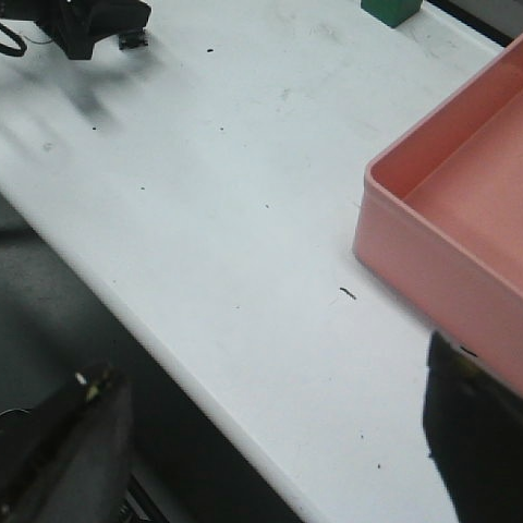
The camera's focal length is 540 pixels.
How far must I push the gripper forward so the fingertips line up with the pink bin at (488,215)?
34.2 cm

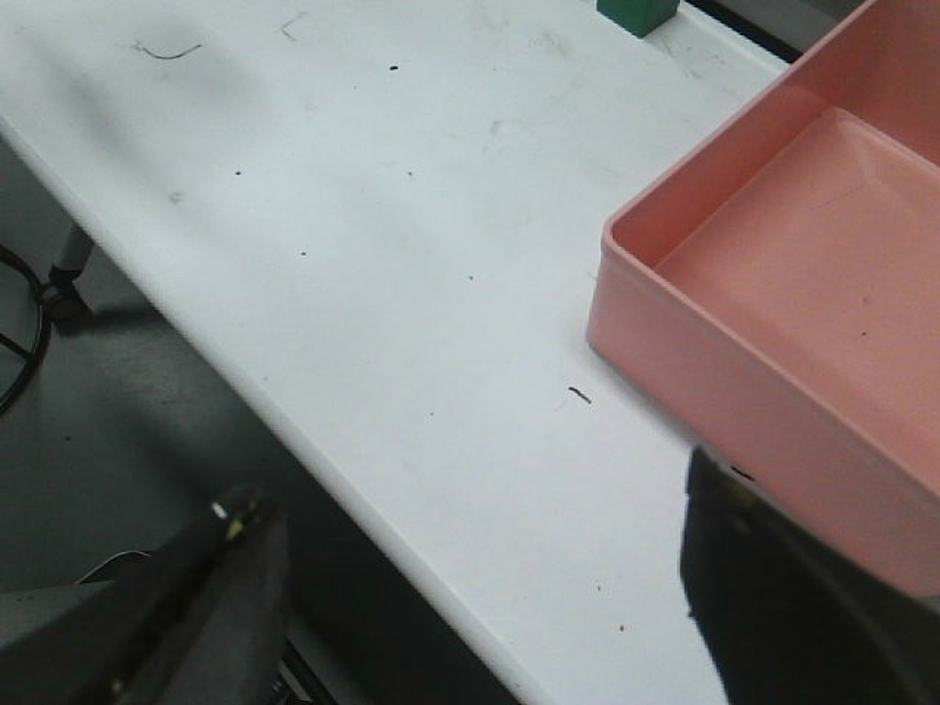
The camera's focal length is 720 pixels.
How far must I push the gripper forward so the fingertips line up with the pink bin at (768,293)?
34.2 cm

